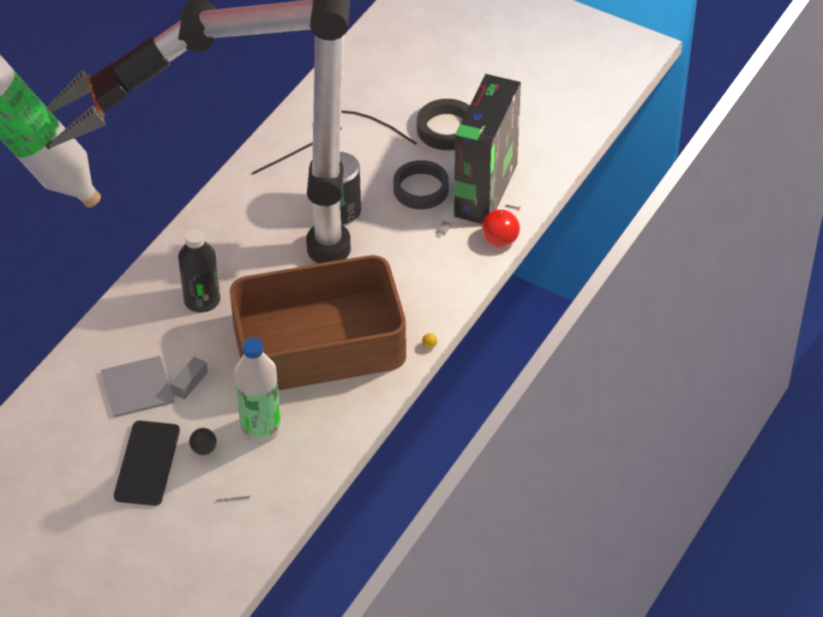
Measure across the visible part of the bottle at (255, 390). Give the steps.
Real size ≈ 6.1 cm
Edges: (237, 392), (277, 388)
Size in the image = sqrt((277 - 237)^2 + (392 - 388)^2) = 40 px
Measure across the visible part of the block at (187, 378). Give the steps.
Real size ≈ 7.1 cm
Edges: (175, 394), (203, 361)
Size in the image = sqrt((203 - 175)^2 + (394 - 361)^2) = 43 px
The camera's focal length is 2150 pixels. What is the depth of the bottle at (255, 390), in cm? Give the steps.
Distance = focal length * real size / size in the image = 2150 * 6.1 / 40 = 327.9 cm
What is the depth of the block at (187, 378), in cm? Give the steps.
Distance = focal length * real size / size in the image = 2150 * 7.1 / 43 = 355.0 cm
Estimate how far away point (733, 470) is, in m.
4.299
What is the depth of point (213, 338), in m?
3.475
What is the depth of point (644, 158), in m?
4.201
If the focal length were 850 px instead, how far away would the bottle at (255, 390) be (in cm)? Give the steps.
Distance = focal length * real size / size in the image = 850 * 6.1 / 40 = 129.6 cm
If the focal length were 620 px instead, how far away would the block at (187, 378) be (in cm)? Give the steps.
Distance = focal length * real size / size in the image = 620 * 7.1 / 43 = 102.4 cm
